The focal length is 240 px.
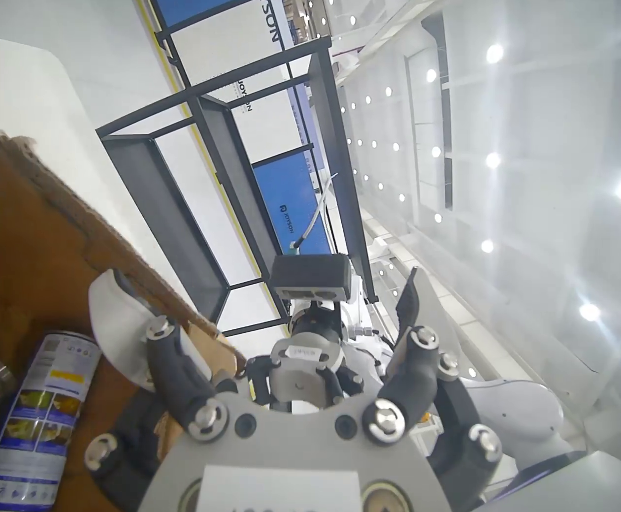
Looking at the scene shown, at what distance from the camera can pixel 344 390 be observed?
199mm

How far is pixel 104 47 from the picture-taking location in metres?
1.339

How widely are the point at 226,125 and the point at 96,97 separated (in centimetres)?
112.9

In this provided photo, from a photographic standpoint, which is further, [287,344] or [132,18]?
[132,18]

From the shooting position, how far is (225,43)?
2111mm

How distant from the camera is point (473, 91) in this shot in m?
3.959

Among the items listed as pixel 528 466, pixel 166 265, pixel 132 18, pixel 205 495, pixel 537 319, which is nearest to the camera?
pixel 205 495

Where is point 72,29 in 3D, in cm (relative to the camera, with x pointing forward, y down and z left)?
(107.4, -127.7, 132.9)

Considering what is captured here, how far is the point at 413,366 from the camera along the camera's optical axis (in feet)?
0.245

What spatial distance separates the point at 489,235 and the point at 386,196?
2.369 m

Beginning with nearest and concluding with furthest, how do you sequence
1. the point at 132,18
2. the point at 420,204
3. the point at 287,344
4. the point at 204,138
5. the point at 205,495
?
the point at 205,495, the point at 287,344, the point at 204,138, the point at 132,18, the point at 420,204

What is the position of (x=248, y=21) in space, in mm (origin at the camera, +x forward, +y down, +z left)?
(2058, -2173, 563)

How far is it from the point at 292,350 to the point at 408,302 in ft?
0.507

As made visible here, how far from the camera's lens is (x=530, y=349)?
4420mm

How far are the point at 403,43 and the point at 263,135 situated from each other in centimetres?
382.8

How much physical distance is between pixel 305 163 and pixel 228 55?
125.0cm

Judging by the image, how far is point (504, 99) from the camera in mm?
3695

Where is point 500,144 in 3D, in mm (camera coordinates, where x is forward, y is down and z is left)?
(4042, -1924, -3259)

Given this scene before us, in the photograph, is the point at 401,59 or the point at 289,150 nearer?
the point at 289,150

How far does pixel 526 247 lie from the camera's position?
4.121 m

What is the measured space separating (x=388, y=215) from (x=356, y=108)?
8.571 ft

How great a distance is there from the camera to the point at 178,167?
6.762 ft
